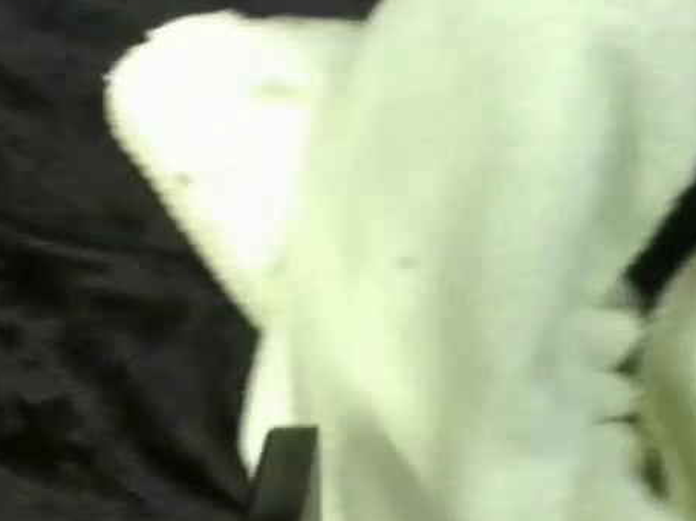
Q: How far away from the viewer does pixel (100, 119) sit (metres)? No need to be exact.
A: approximately 0.22 m
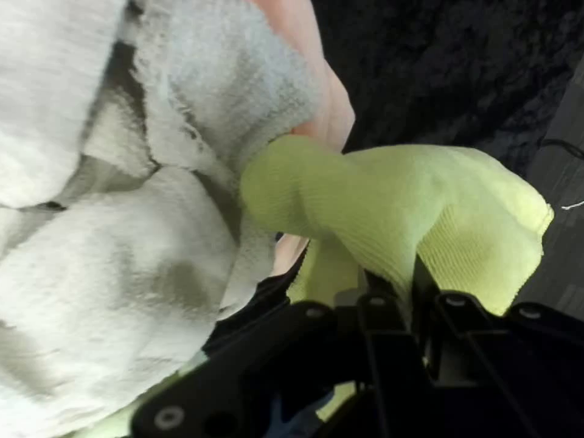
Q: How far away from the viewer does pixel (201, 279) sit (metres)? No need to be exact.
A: approximately 0.23 m
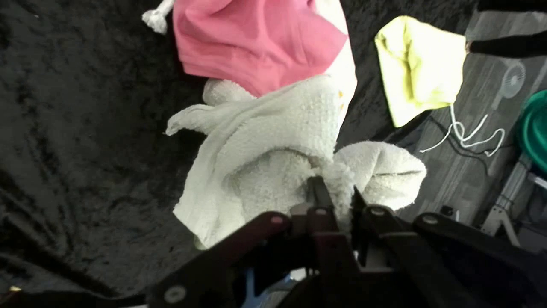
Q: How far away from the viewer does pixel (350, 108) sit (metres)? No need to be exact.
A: approximately 0.49 m
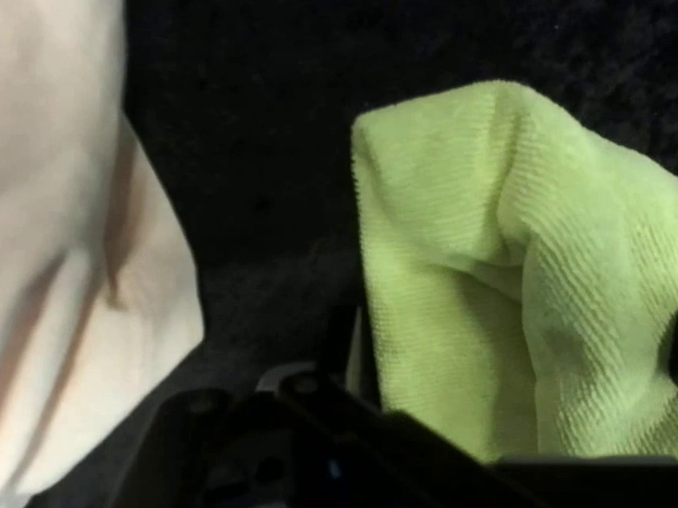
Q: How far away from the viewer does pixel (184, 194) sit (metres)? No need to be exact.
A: approximately 0.17 m
